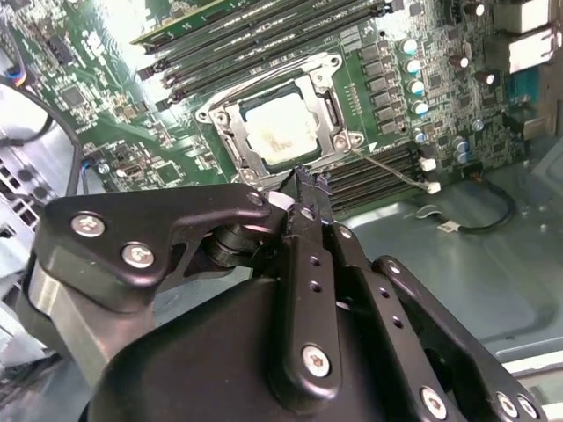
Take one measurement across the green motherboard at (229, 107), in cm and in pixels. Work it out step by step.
Real size ≈ 31.7 cm
Opposite edges: (55, 107), (533, 107)
Size in pixels = 533 - 55 = 478 px
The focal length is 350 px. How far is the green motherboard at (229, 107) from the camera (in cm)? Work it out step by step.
Distance from the camera = focal length × real size / size in pixels = 350 × 31.7 / 478 = 23.2 cm
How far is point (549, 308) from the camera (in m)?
0.17
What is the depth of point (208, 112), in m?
0.23
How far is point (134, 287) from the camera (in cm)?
6.5
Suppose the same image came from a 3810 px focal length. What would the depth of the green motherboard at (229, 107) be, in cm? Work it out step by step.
Distance from the camera = focal length × real size / size in pixels = 3810 × 31.7 / 478 = 252.7 cm
